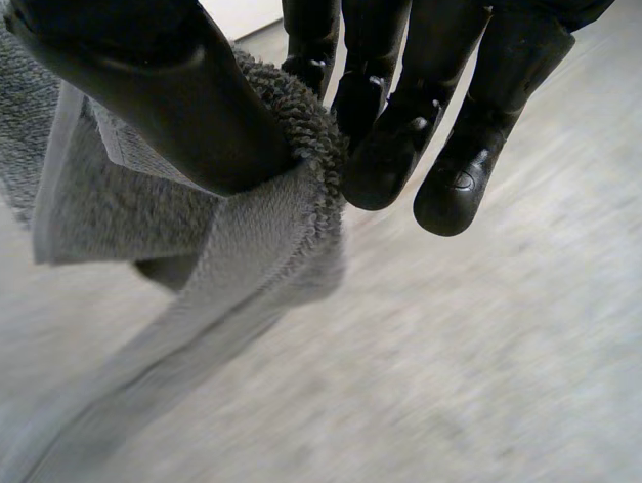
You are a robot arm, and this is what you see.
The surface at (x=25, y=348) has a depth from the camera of 59 centimetres.
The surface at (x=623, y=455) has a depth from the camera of 50 centimetres.
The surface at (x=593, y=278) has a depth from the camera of 62 centimetres.
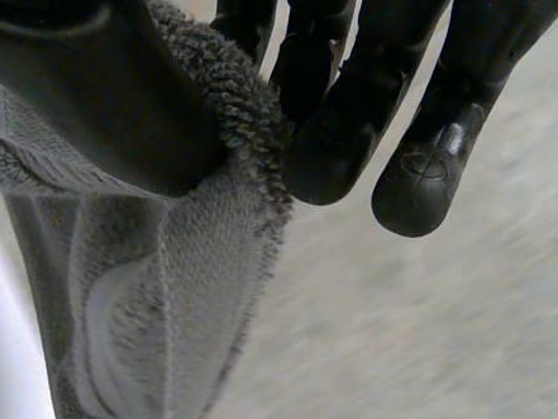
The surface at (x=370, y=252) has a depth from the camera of 57 centimetres.
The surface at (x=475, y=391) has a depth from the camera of 51 centimetres.
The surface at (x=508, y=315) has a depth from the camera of 53 centimetres.
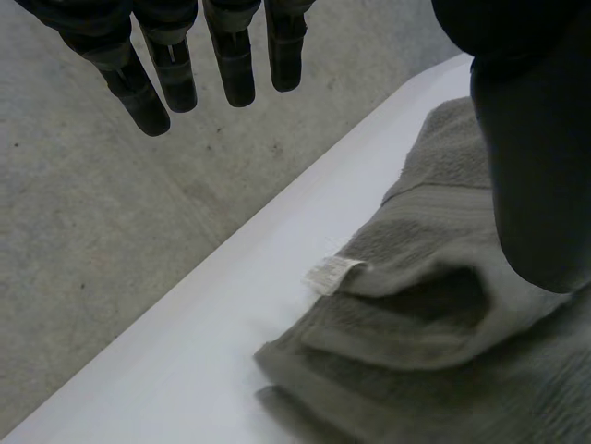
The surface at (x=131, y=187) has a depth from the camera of 60 centimetres.
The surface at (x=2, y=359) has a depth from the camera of 52 centimetres.
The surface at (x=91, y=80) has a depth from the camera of 57 centimetres.
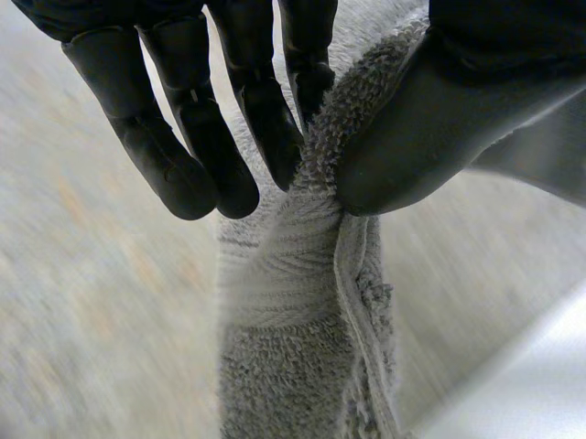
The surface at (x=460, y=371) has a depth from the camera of 61 centimetres.
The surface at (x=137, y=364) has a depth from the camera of 52 centimetres.
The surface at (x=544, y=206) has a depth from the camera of 69 centimetres.
